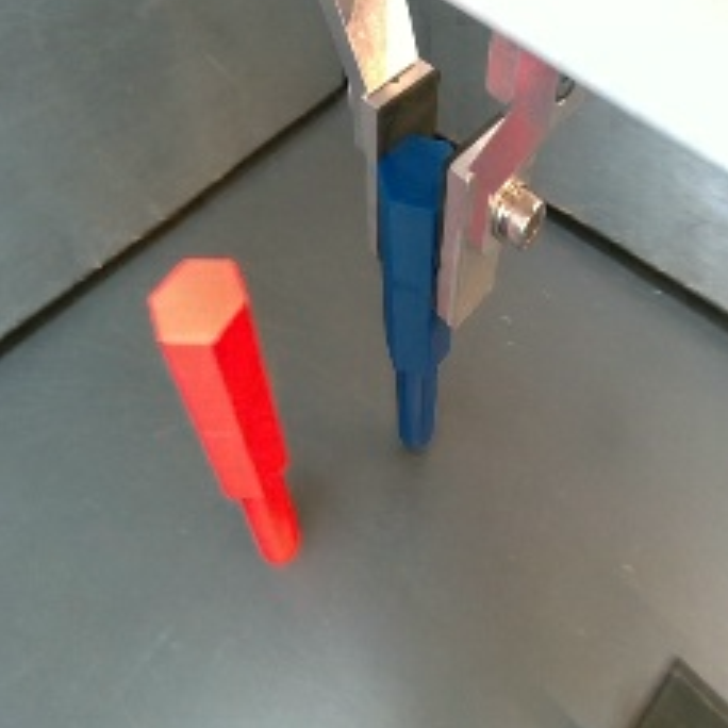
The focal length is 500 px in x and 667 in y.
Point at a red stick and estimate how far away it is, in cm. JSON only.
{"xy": [202, 320], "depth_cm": 11.1}
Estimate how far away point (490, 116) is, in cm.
29.7
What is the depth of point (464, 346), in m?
0.24
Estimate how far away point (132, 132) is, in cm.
26.4
